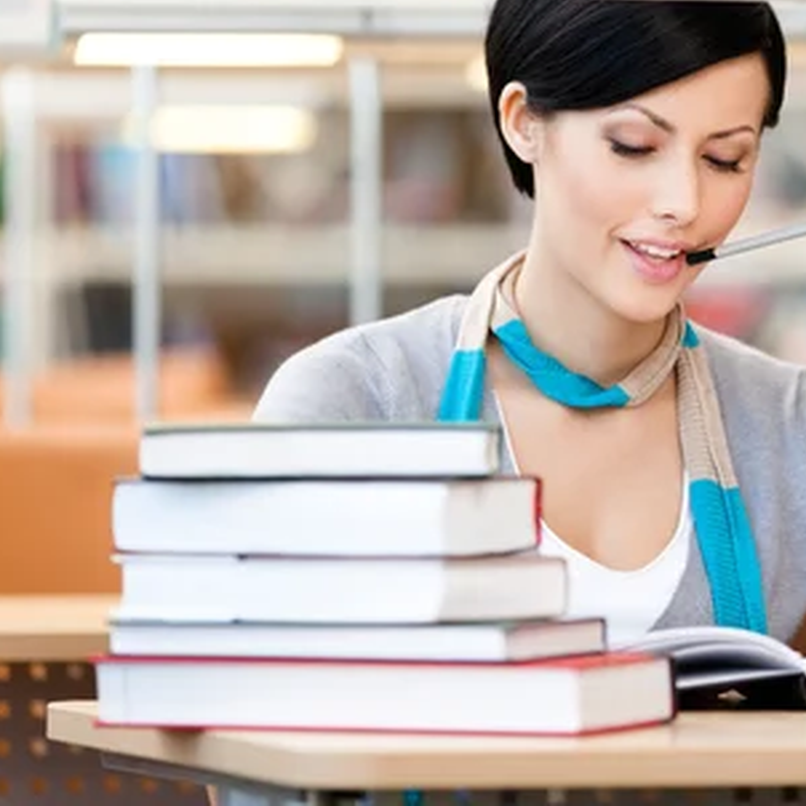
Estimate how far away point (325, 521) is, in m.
2.320
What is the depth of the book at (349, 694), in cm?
230.9
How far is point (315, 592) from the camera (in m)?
2.320
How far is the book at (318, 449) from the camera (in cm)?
231.6
